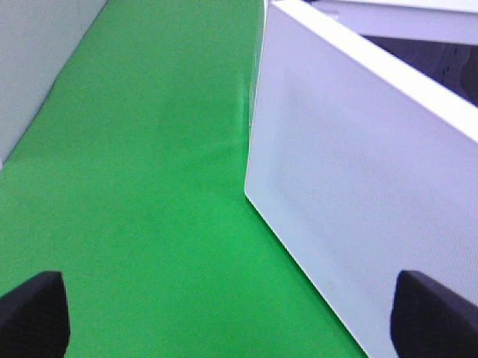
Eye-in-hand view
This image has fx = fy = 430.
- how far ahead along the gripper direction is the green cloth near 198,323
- Approx. 237 mm.
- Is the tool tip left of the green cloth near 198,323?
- no
